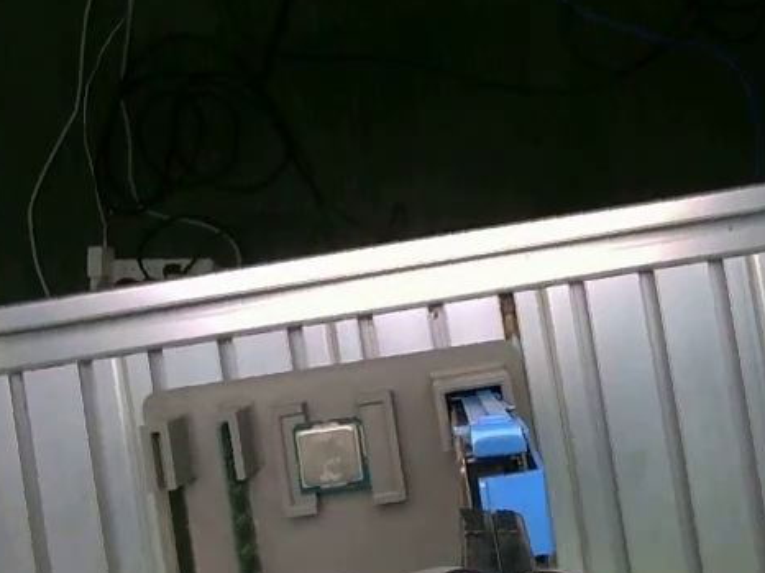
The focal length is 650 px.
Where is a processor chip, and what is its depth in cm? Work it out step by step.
Pixel: (329, 449)
Edges: (326, 422), (335, 489)
Size in the image = sqrt((335 - 326)^2 + (489 - 422)^2) = 68 px
Actual size: about 3.6 cm
Depth = focal length * actual size / size in the image = 650 * 3.6 / 68 = 34.4 cm
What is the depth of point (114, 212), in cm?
120.5
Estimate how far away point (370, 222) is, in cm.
119.4
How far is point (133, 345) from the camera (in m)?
0.36
